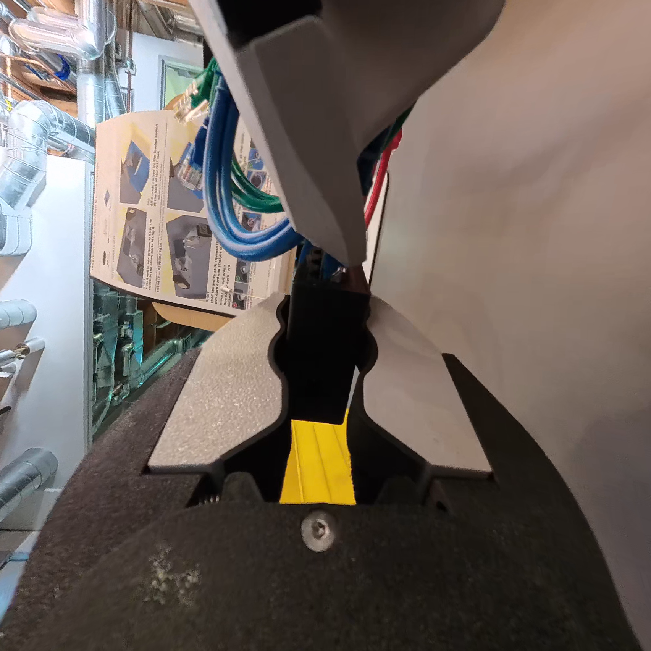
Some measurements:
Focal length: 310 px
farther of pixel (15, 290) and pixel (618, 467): pixel (15, 290)
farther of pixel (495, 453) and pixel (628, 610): pixel (628, 610)
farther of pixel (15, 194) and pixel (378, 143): pixel (15, 194)
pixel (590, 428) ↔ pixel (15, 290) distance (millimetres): 3544
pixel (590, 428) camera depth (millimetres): 139
